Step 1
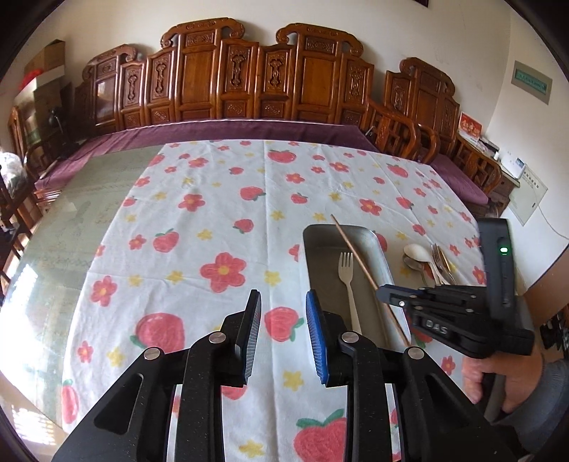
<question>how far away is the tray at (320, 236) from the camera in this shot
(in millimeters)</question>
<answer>roughly 343 mm</answer>
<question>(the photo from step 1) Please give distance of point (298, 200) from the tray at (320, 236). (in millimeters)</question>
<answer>roughly 132 mm</answer>
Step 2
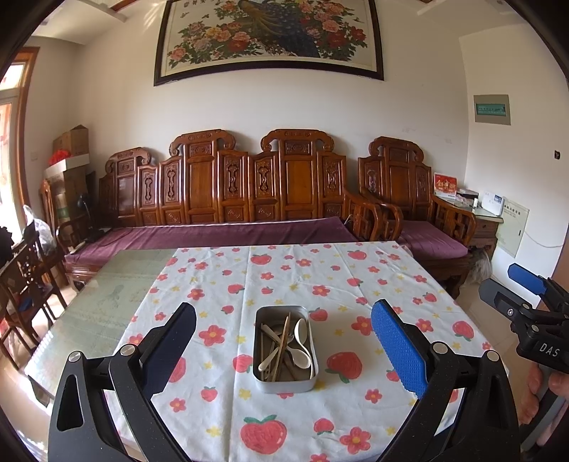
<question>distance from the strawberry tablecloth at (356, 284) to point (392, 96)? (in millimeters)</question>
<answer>roughly 1591 mm</answer>
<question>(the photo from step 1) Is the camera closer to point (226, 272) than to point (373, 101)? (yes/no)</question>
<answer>yes</answer>
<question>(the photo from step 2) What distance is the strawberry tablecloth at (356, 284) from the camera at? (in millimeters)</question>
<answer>roughly 673 mm</answer>
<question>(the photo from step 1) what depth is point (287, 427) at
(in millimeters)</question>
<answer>roughly 184 mm</answer>
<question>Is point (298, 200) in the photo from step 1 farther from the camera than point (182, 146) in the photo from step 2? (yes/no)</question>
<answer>no</answer>
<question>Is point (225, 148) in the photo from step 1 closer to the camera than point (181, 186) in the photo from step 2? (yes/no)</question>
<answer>yes</answer>
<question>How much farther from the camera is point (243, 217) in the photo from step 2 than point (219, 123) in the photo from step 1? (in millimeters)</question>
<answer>508 mm</answer>
